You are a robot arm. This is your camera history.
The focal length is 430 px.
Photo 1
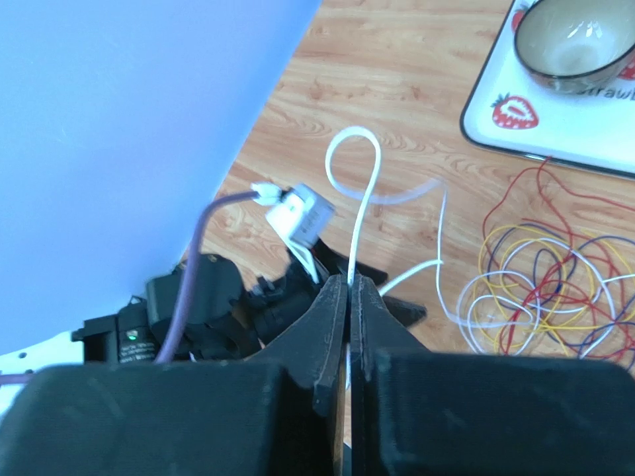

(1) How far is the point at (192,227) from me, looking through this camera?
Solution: About 32.2 inches
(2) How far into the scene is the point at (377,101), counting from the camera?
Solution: About 25.5 inches
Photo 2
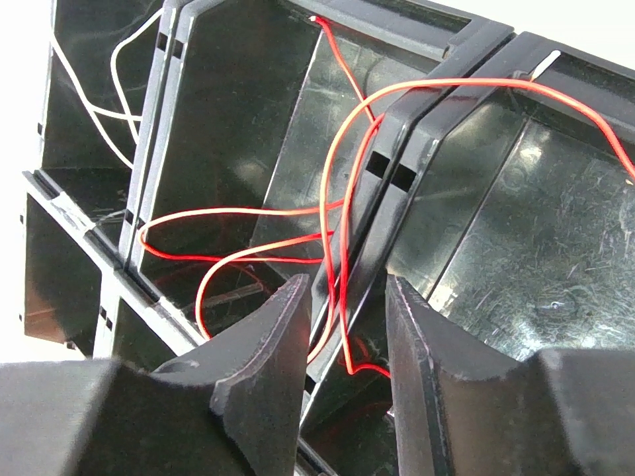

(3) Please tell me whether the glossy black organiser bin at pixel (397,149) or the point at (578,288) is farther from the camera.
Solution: The point at (578,288)
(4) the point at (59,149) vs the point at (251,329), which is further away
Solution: The point at (59,149)
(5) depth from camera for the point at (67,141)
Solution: About 11.7 inches
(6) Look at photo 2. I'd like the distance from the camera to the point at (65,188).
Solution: About 11.1 inches
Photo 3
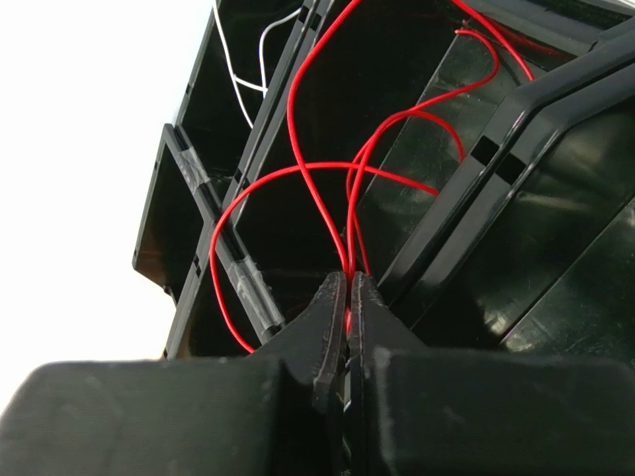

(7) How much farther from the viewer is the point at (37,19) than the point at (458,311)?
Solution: About 4.5 inches
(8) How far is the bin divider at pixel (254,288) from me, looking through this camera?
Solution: About 8.4 inches
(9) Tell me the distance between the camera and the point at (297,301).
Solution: About 8.8 inches
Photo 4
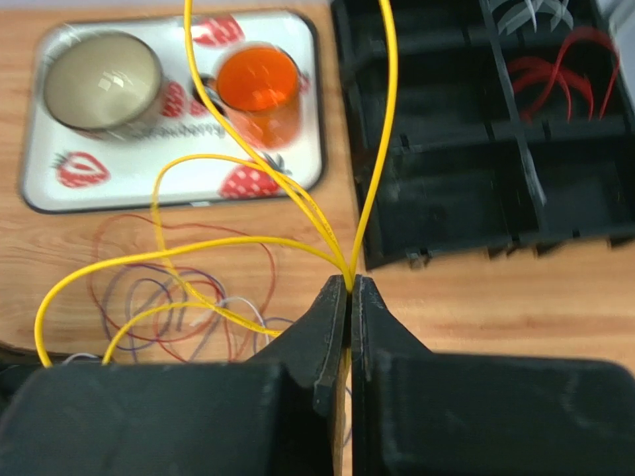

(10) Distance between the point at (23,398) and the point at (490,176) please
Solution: About 20.6 inches
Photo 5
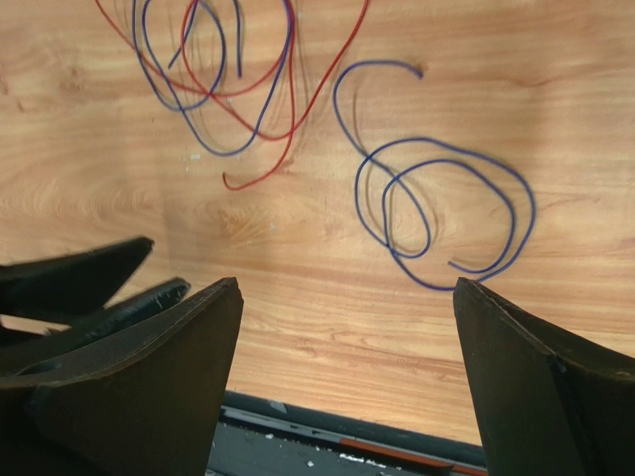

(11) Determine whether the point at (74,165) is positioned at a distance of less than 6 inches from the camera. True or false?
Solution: False
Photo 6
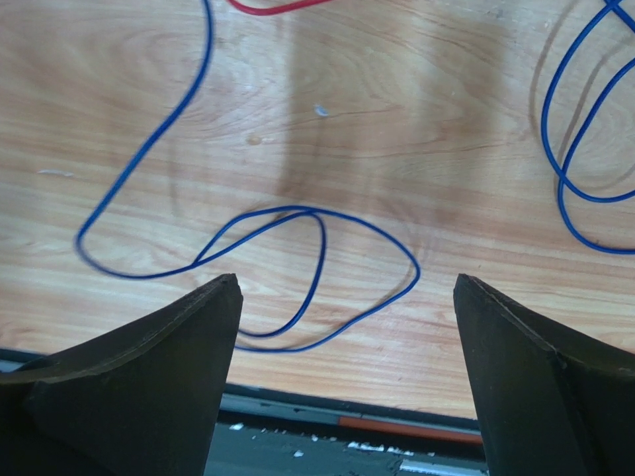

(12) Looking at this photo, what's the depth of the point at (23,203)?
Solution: About 7.4 inches
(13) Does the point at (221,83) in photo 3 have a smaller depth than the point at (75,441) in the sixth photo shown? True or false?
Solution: False
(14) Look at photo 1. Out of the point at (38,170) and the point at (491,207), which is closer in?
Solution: The point at (491,207)
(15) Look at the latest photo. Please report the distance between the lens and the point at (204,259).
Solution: About 7.6 inches
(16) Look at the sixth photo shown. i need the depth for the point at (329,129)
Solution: About 6.0 inches
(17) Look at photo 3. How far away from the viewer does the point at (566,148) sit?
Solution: About 4.4 inches
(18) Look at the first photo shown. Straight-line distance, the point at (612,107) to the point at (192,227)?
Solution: About 26.9 inches
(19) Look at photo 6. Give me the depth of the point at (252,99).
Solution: About 5.9 inches
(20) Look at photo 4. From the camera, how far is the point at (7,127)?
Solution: About 21.8 inches
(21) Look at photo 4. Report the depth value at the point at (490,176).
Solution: About 19.5 inches
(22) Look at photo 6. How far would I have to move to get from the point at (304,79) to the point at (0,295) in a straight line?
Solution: About 7.6 inches
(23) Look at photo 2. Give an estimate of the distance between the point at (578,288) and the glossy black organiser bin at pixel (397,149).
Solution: About 4.2 inches
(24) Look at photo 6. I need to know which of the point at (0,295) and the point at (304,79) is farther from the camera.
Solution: The point at (0,295)
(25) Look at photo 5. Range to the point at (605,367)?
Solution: About 2.5 inches
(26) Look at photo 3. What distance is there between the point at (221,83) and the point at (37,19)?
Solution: About 4.3 inches
